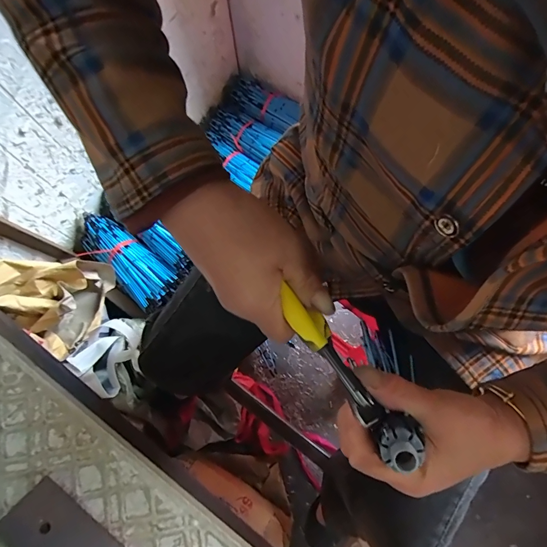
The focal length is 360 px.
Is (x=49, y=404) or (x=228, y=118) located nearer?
(x=49, y=404)

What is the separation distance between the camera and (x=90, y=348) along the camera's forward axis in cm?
78.0

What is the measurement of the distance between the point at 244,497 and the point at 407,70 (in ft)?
3.038

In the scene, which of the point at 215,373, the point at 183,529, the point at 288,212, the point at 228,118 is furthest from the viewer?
the point at 228,118

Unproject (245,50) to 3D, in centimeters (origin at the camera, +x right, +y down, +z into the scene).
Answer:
(-7.7, -60.9, 97.1)

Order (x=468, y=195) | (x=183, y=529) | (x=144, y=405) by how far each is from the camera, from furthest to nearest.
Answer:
(x=144, y=405)
(x=183, y=529)
(x=468, y=195)

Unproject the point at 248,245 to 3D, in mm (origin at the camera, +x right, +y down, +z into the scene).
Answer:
(-14, -16, 204)

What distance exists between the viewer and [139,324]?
85.5 cm

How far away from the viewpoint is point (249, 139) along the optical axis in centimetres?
104.5

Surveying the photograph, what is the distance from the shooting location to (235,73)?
1094 millimetres

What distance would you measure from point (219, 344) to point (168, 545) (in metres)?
0.234

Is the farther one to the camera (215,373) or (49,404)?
(215,373)

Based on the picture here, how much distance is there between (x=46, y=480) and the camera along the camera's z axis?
0.236 m

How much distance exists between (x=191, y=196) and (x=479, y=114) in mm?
142

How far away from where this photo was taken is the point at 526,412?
23.9cm

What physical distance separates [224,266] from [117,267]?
0.737m

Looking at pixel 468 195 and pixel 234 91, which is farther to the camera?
pixel 234 91

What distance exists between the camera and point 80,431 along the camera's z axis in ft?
0.806

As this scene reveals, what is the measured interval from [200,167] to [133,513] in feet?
0.739

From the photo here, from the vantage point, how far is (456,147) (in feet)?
0.534

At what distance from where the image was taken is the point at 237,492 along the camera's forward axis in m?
0.839

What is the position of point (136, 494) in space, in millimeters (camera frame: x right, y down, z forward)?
(-91, 147, 236)

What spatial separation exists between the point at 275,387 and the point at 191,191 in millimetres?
863
